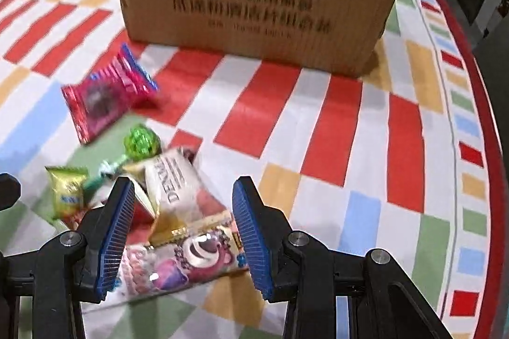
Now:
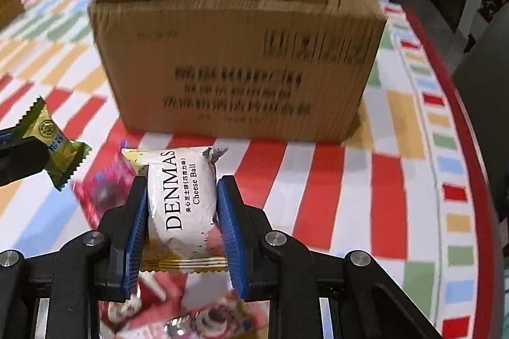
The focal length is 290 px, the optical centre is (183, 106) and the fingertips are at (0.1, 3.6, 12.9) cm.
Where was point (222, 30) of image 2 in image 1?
out of view
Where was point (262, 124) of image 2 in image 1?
[278, 37]
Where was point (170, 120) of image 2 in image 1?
[179, 26]
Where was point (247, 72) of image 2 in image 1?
out of view
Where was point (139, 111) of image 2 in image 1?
[145, 14]
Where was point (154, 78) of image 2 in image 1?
out of view
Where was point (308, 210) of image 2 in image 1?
[321, 137]
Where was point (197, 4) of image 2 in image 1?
out of view
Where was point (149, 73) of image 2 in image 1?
out of view
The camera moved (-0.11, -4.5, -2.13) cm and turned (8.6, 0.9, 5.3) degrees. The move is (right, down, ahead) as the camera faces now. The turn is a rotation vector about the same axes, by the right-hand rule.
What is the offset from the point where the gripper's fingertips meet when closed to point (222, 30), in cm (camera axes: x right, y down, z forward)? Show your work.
Same point in image 1: out of view, so can't triangulate
Depth by eye ~ 19.7 cm
Right of the camera ~ 2.8 cm
Down from the camera ~ -5.4 cm
From the fingertips = (right, down, depth) - fingertips = (2.8, -5.4, 19.7) - (0.1, 3.6, 12.9) = (2.7, -9.0, 6.8) cm
If I closed now, would that point be between the fingertips? no
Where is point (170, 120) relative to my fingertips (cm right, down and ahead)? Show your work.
Same point in image 1: (179, 26)
Lens distortion: small
Corrected for the turn = (179, 26) rotated by (-8.6, -0.9, -5.3) degrees = (169, 72)
Disparity in y = 72 - 120 = -48 px
Pixels from centre = 72 - 106 = -34 px
Depth = (focal length * move down - pixels from centre * move ahead) / disparity = (290 * (-4.5) - (-34) * (-2.13)) / (-48) = (-1305 - 72.42) / (-48) = -1377.42 / (-48) = 28.7 cm
Right of the camera = (x - centre x) * depth / focal length = (170 - 183) * 28.7 / 290 = -1.3 cm
Down from the camera = (y - centre y) * depth / focal length = (120 - 106) * 28.7 / 290 = 1.4 cm
From the fingertips = (right, down, depth) - fingertips = (-1.3, 1.4, 28.7) - (0.1, 3.6, 12.9) = (-1.4, -2.2, 15.8) cm
If I closed now, would that point be between the fingertips? no
